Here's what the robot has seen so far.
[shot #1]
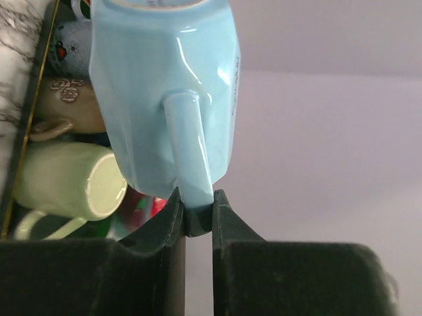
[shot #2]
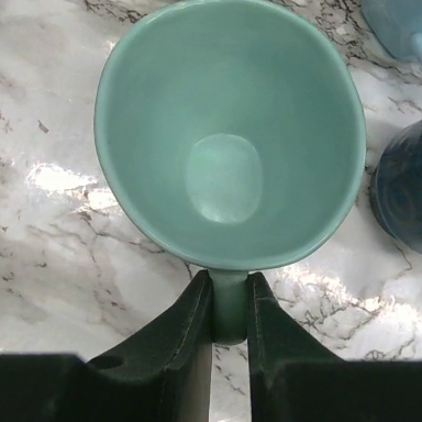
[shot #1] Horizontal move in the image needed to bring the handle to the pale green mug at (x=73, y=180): left.
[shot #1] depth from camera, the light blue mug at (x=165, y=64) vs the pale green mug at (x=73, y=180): closer
